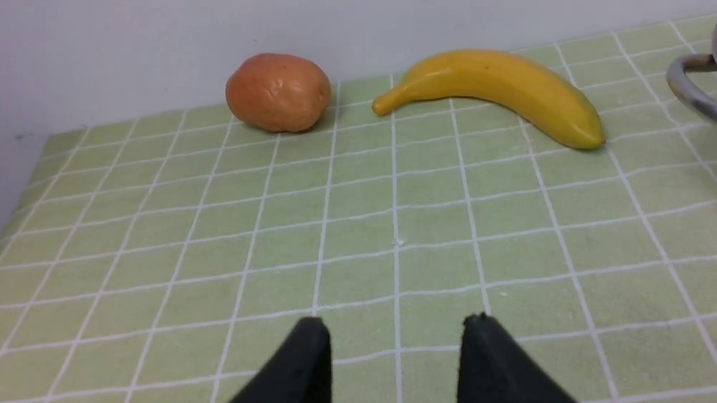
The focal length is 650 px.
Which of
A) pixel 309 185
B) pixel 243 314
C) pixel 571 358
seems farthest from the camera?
pixel 309 185

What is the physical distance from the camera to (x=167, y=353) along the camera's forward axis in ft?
1.149

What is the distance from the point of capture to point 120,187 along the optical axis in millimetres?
507

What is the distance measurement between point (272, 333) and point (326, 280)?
44 mm

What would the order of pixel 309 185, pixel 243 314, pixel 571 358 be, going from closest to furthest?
pixel 571 358, pixel 243 314, pixel 309 185

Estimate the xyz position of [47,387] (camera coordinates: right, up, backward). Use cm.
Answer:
(-16.4, -9.9, -35.0)

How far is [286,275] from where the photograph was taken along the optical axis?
1.250ft

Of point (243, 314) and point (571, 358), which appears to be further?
point (243, 314)

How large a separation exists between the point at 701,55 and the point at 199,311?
0.312 meters

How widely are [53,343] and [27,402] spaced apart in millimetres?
41

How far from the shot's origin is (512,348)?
0.100 meters

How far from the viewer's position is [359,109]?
52.4 centimetres

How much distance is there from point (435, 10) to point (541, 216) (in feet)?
0.743

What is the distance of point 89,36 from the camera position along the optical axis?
1.790 ft

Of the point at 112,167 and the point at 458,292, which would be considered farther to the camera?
the point at 112,167

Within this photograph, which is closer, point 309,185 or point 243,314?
point 243,314

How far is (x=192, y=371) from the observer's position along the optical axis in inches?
13.26

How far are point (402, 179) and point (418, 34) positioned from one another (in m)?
0.164

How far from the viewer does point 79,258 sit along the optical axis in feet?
1.448

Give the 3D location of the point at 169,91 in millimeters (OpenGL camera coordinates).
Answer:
(-167, 98, -580)

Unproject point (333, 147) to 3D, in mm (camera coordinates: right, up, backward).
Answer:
(-19, 40, -487)

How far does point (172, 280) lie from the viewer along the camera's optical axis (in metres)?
0.401

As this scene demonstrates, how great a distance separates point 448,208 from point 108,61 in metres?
0.338
